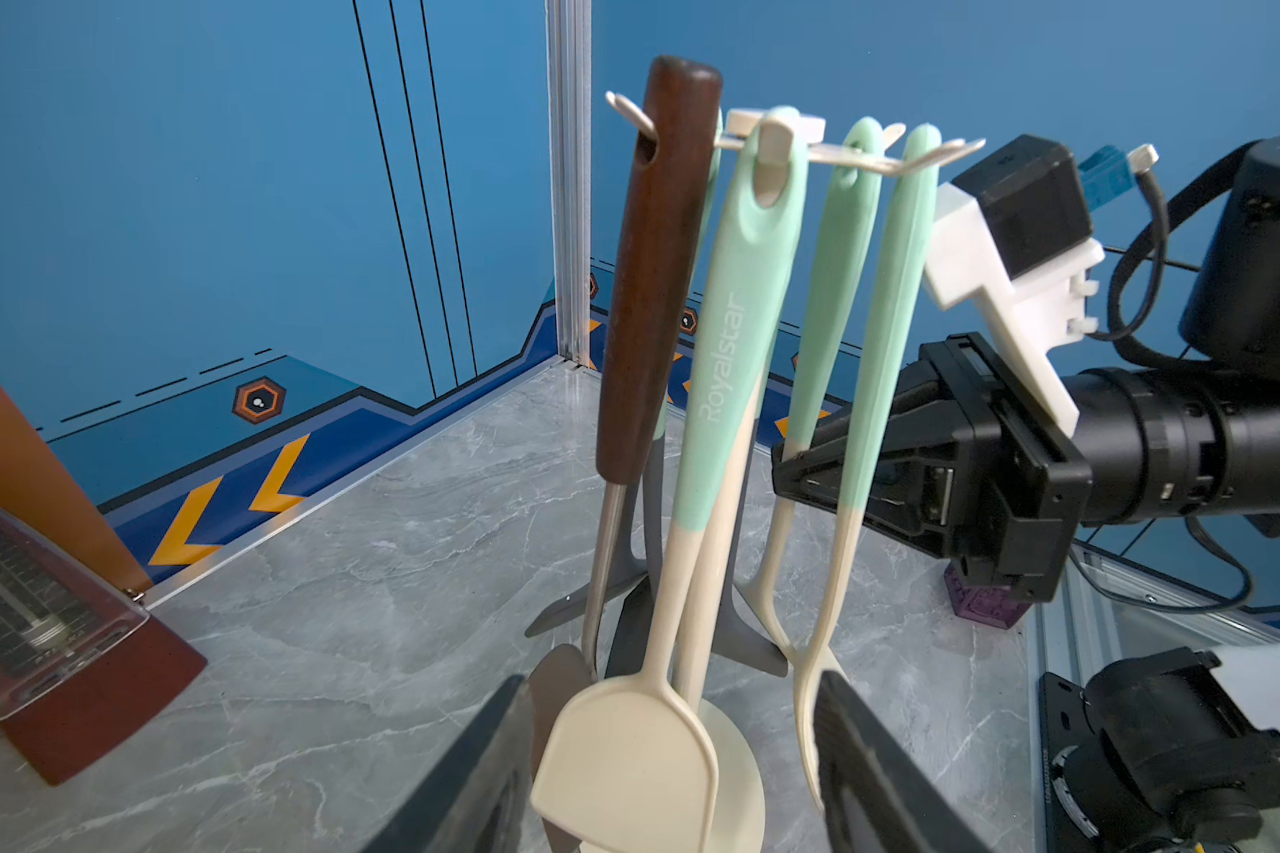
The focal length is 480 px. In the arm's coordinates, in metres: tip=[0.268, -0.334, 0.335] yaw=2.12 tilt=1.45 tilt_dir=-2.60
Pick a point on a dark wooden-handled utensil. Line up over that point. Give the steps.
Dark wooden-handled utensil: at (657, 261)
Spot straight below the gripper: below the image
Gap right in the image ~ -0.012 m
Gap up in the image ~ 0.076 m
Image right, in the arm's axes = (cos(yaw), sin(yaw)) = (cos(2.12), sin(2.12)) = (-0.522, 0.853)
Image up, in the arm's axes = (-sin(yaw), cos(yaw)) = (-0.853, -0.522)
Move = gap right * image right + gap up * image up = -0.012 * (-0.522, 0.853) + 0.076 * (-0.853, -0.522) = (-0.059, -0.050) m
New position = tip + move = (0.268, -0.334) + (-0.059, -0.050) = (0.209, -0.384) m
Length of the move = sqrt((-0.059)**2 + (-0.050)**2) = 0.077 m
Lined up to begin with (within 0.02 m)? 0.077 >= 0.02, so no
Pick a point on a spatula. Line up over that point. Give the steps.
Spatula: at (722, 375)
Spot straight below the gripper: below the image
Gap right in the image ~ 0.008 m
Gap up in the image ~ 0.063 m
Image right, in the arm's axes = (cos(yaw), sin(yaw)) = (cos(2.12), sin(2.12)) = (-0.522, 0.853)
Image up, in the arm's axes = (-sin(yaw), cos(yaw)) = (-0.853, -0.522)
Move = gap right * image right + gap up * image up = 0.008 * (-0.522, 0.853) + 0.063 * (-0.853, -0.522) = (-0.058, -0.026) m
New position = tip + move = (0.268, -0.334) + (-0.058, -0.026) = (0.210, -0.360) m
Length of the move = sqrt((-0.058)**2 + (-0.026)**2) = 0.064 m
Lined up to begin with (within 0.02 m)? 0.064 >= 0.02, so no
